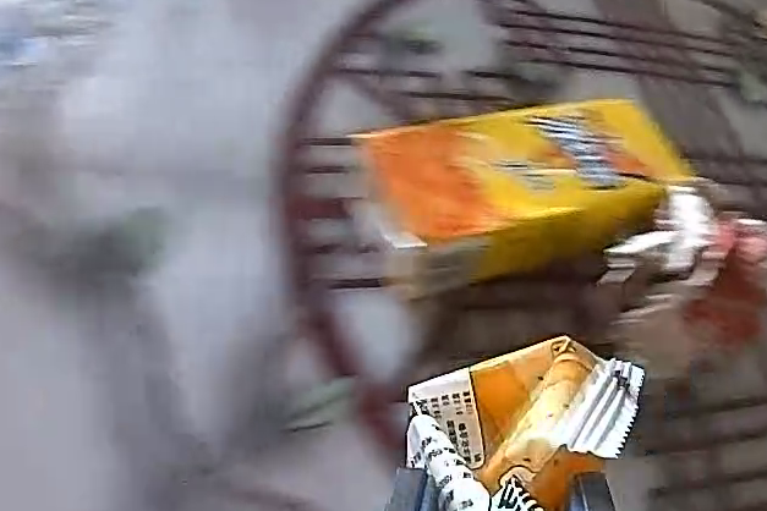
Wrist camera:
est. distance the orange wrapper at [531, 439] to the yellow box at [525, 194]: 17 centimeters.
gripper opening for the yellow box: 7 centimeters.
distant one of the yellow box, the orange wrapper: The yellow box.
